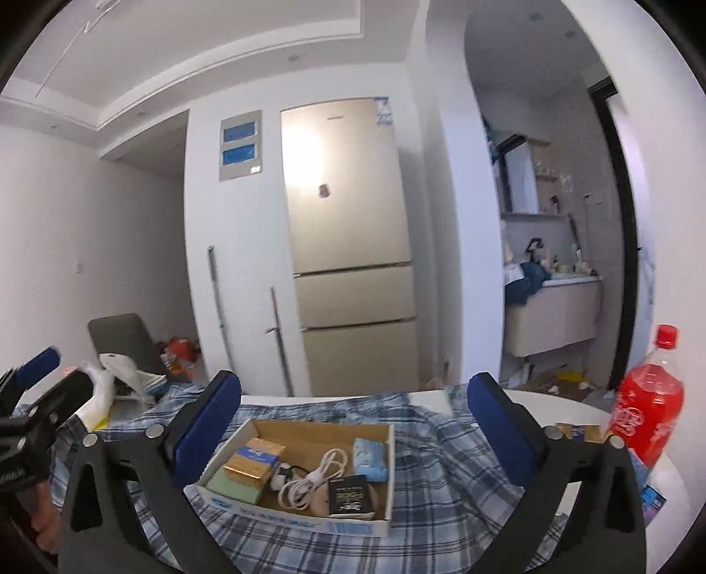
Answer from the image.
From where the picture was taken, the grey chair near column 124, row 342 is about 31.8 inches away.
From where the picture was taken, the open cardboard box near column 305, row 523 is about 8.4 inches away.
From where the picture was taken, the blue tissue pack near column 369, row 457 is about 12.1 inches away.
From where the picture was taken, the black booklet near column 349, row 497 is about 9.4 inches away.
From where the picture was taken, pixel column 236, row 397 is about 3.9 inches away.
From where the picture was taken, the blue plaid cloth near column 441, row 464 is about 12.0 inches away.
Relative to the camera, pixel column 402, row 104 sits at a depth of 60.1 inches.
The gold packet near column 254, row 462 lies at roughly 11.3 inches from the camera.
